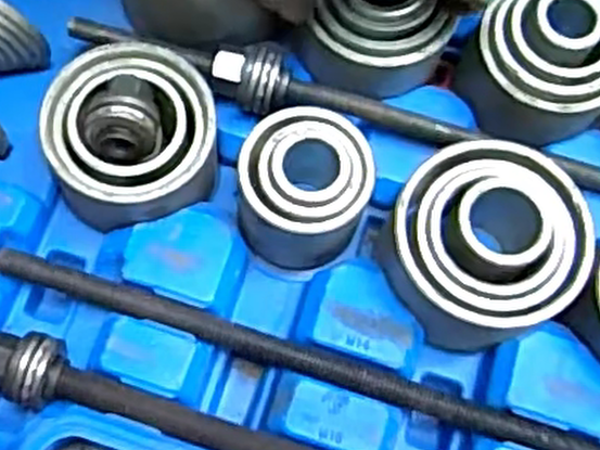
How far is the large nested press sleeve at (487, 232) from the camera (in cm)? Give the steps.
Edge pixels: (376, 245), (596, 245)
Real size: about 10.1 cm
Size in the image = 596 - 376 = 220 px
Focal length: about 850 px
Distance = focal length * real size / size in the image = 850 * 10.1 / 220 = 39.0 cm
